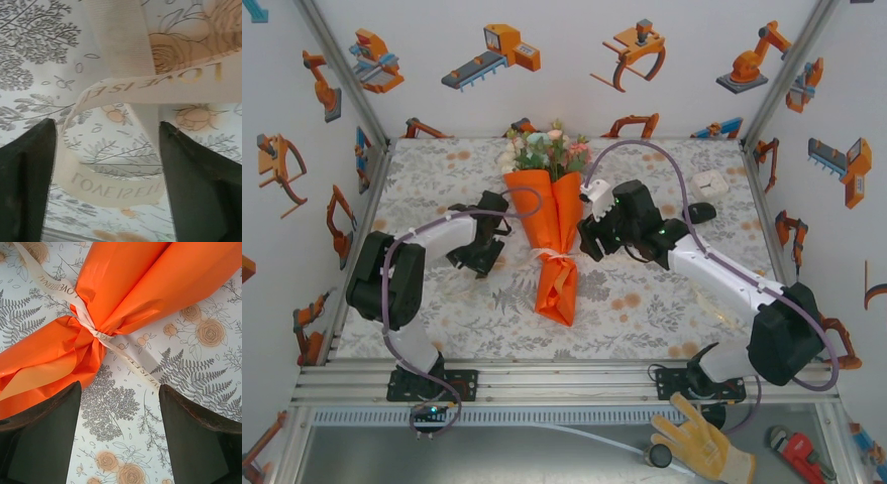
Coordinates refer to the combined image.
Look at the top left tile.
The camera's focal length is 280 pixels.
Q: you're the gripper. is the printed ribbon at (114,11) less than 30 millimeters from your fingertips?
A: No
